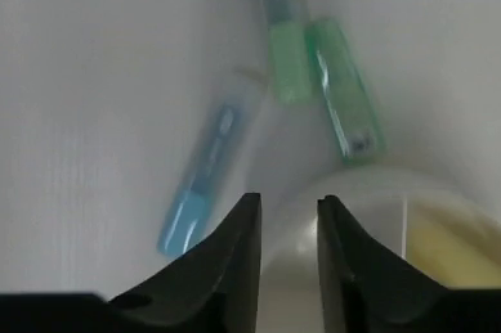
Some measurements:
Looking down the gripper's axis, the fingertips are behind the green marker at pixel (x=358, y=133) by 11.2 cm.
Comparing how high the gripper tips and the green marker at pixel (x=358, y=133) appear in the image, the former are lower.
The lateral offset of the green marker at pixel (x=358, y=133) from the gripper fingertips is 3.9 cm right.
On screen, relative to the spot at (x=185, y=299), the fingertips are higher.
